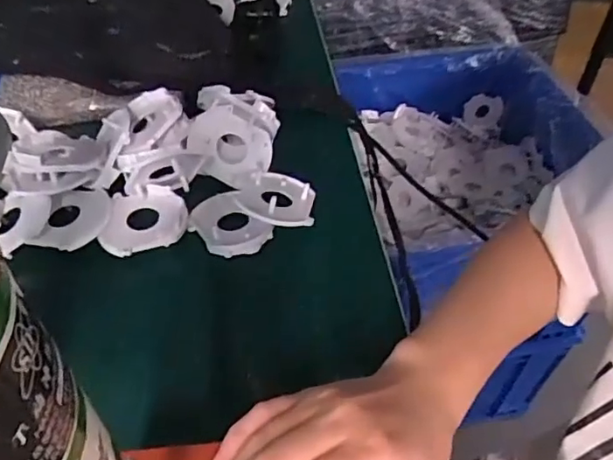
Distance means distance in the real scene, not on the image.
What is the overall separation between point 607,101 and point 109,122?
1570mm

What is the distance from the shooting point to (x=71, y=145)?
46.3 centimetres

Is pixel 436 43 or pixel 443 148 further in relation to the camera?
pixel 436 43

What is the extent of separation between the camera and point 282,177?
0.467 meters

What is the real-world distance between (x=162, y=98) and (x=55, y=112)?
0.127 meters

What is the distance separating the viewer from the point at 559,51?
122.3cm

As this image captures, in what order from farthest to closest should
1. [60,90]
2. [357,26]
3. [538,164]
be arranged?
1. [357,26]
2. [538,164]
3. [60,90]

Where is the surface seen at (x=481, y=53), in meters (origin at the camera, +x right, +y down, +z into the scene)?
(0.301, -0.303, 0.973)

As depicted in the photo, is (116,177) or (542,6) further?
(542,6)

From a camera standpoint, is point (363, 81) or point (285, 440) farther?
point (363, 81)

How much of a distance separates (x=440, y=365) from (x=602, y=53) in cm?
119.7

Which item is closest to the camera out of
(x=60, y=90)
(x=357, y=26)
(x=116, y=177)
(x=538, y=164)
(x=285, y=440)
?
(x=285, y=440)

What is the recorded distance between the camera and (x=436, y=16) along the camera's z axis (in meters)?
1.092

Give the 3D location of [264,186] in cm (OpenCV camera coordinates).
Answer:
(-3.4, -3.5, 45.6)

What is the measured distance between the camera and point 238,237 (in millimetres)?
427

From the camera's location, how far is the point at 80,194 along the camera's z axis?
448mm

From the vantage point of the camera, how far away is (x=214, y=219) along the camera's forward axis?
452mm

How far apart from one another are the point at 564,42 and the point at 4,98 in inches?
44.25

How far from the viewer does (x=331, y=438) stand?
236 mm

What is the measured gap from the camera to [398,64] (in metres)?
0.952

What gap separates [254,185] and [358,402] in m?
0.241

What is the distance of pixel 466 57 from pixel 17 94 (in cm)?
72.5

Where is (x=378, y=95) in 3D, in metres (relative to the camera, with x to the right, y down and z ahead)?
(0.123, -0.231, 0.968)
